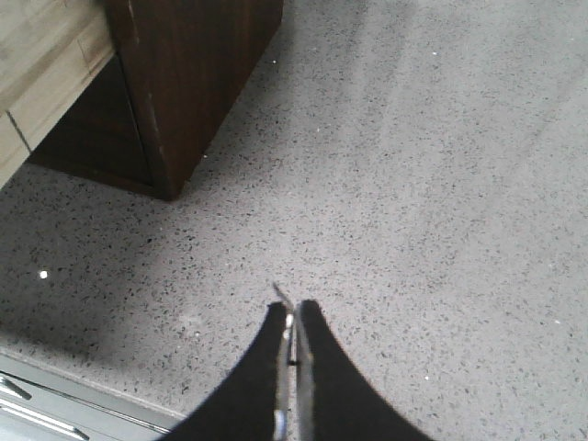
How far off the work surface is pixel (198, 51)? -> About 87 mm.
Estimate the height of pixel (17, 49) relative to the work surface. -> About 155 mm.
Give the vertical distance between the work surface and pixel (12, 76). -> About 148 mm.
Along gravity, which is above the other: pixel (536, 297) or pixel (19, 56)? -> Pixel (19, 56).
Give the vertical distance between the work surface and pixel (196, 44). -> About 93 mm.
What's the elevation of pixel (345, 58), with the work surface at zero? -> About 0 mm.
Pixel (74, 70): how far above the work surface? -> About 129 mm.
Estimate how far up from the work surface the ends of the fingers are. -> About 143 mm.
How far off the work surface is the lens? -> About 256 mm.
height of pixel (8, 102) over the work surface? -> About 141 mm.
